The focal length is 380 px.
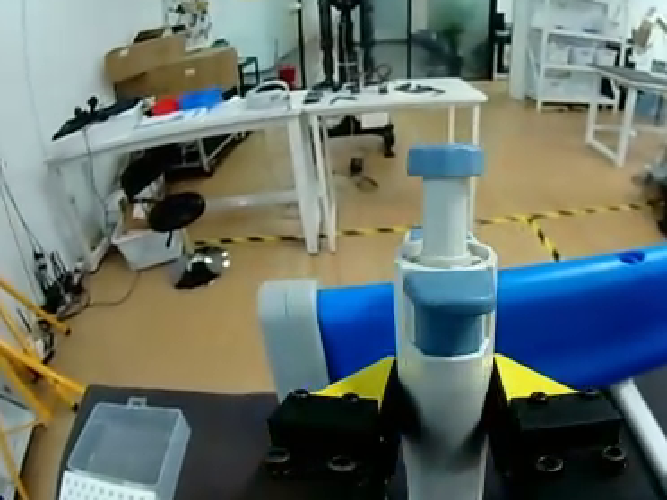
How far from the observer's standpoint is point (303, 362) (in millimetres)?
135

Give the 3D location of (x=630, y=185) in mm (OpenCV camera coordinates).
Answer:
(2076, -440, 2074)

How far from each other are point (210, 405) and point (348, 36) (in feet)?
9.18

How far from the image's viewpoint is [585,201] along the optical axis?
199.6cm

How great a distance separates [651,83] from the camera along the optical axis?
6.250 ft

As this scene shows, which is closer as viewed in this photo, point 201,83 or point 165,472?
point 165,472

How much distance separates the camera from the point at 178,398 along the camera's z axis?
1.353 feet

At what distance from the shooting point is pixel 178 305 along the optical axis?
1776 millimetres

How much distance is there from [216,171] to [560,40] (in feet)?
12.46

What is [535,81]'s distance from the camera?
3571 mm

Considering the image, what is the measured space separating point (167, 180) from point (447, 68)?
4.27m

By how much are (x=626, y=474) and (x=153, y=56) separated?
133.67 inches

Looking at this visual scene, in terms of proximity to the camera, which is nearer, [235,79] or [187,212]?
[187,212]

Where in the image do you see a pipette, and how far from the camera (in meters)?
(441, 309), 0.078 meters

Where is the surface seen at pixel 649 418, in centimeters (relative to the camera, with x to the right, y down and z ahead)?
(30.4, 18.9, 26.2)

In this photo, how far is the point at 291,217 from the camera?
2292 millimetres

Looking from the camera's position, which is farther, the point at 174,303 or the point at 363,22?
the point at 363,22

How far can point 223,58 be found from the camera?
2879 millimetres
